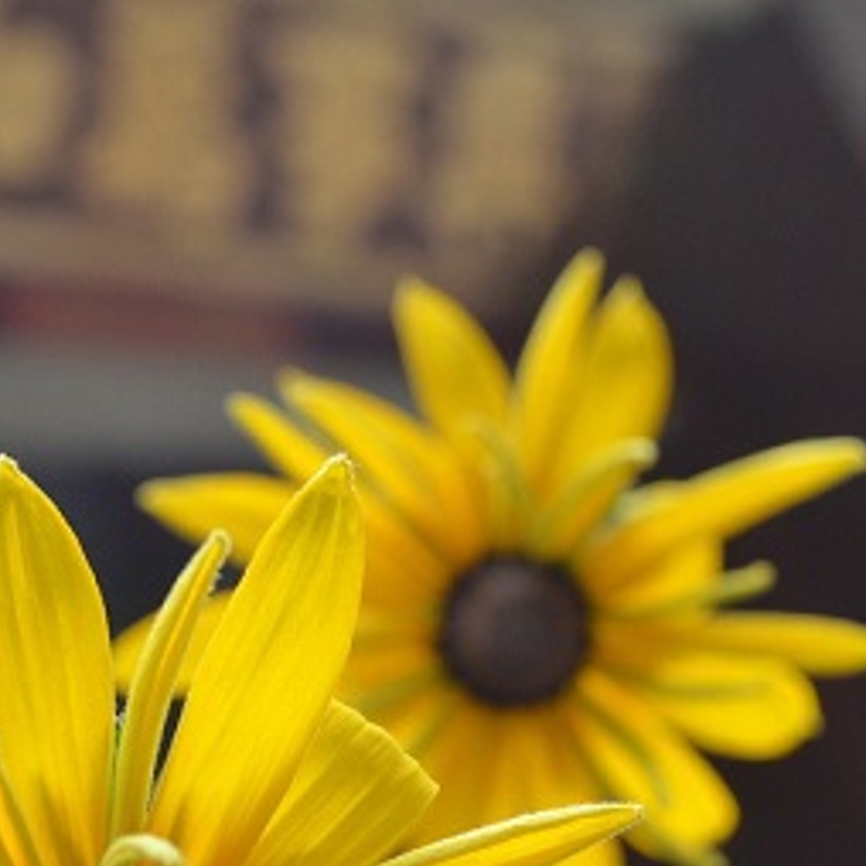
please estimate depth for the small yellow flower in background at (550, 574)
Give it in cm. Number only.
31.2
